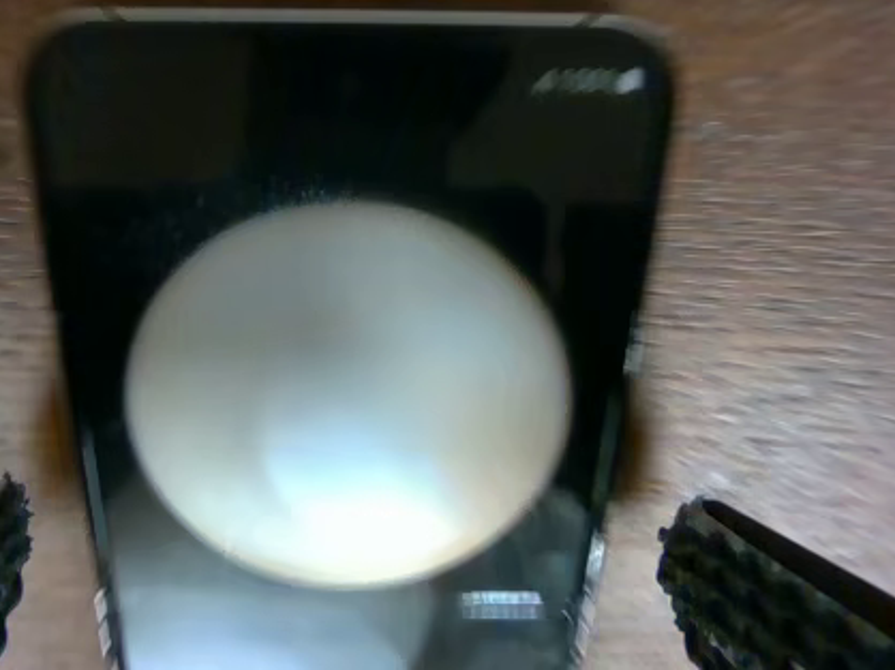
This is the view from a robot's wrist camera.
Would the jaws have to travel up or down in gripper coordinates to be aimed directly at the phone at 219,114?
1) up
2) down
1

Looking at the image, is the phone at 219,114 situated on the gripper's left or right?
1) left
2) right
1

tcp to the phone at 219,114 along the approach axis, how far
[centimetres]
1.0 centimetres

